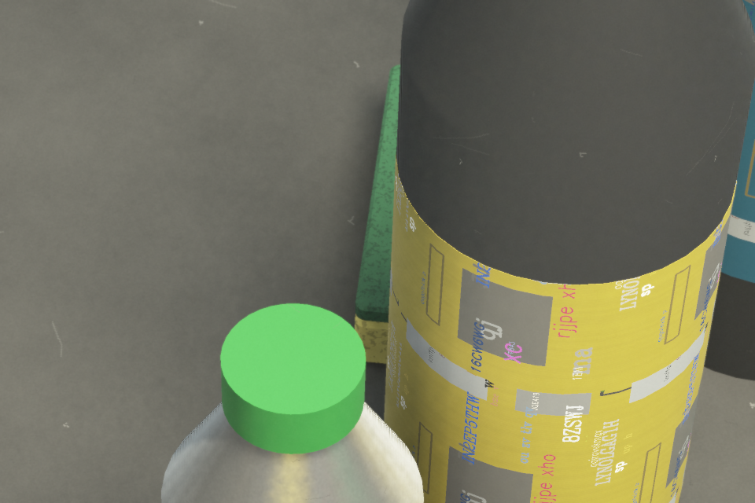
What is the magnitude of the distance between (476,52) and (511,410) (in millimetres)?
98

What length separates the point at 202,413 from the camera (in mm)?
741

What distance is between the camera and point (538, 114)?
1.787 feet

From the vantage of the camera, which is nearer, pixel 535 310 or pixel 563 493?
pixel 535 310

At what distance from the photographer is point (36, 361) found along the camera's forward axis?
0.751 metres

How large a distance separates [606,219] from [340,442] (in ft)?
0.238

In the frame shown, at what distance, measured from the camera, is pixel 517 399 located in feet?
1.984

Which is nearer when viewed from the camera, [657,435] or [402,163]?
[402,163]

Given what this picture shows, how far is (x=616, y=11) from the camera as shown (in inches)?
21.04

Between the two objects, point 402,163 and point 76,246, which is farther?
point 76,246

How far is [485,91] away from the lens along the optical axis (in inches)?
21.58

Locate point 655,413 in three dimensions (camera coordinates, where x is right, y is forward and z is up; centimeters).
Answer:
(6.4, 61.9, -3.7)

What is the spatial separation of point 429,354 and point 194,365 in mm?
153

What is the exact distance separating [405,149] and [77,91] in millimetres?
262

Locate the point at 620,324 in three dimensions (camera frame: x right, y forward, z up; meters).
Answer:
(0.053, 0.586, -0.016)

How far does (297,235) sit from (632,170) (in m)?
0.248

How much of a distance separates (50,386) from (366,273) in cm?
9.3

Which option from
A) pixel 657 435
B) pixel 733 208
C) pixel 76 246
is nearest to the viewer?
pixel 657 435

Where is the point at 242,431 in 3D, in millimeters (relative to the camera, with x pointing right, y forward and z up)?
(-28, 556, -37)

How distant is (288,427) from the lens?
1.799 ft

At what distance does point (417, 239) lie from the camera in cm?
59.2

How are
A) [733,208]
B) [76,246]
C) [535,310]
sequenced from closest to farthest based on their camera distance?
[535,310] → [733,208] → [76,246]

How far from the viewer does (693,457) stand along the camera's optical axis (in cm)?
73.5
